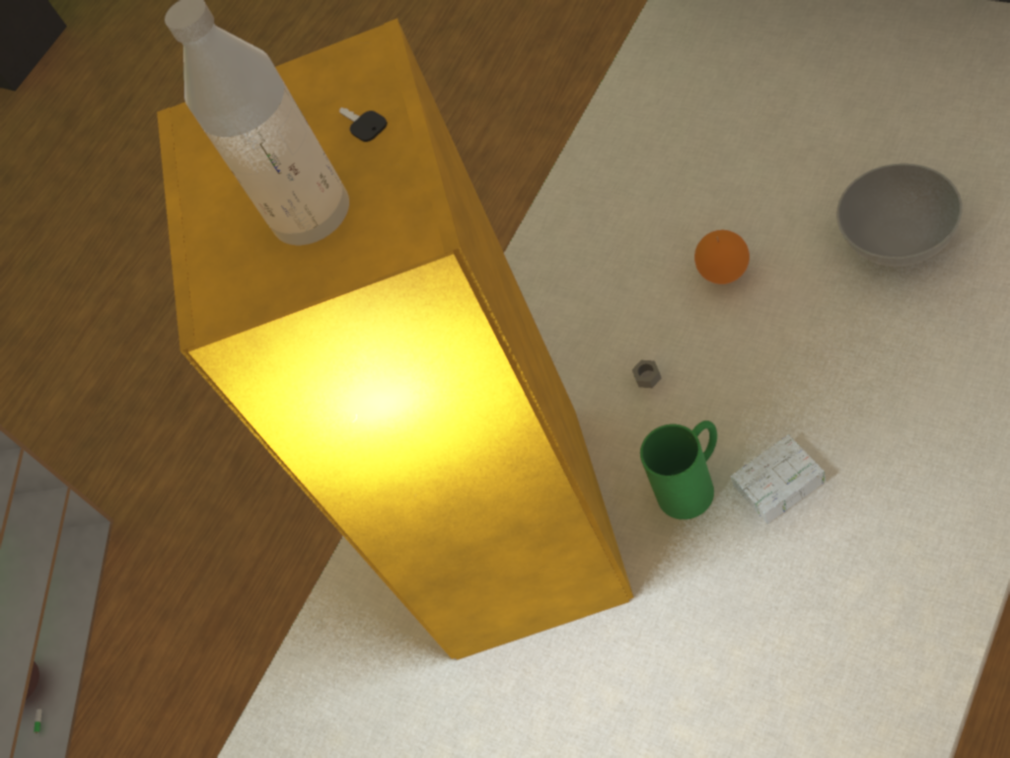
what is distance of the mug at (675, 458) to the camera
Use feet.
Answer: About 5.2 ft from the camera.
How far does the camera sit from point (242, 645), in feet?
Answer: Point (242, 645) sits about 8.0 ft away.
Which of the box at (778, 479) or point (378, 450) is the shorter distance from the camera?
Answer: Point (378, 450), I think.
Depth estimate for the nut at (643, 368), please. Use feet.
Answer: Depth: 5.6 ft.
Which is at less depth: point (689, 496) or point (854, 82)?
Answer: Point (689, 496) is closer.
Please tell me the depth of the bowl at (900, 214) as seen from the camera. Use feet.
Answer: It's about 5.7 ft away.
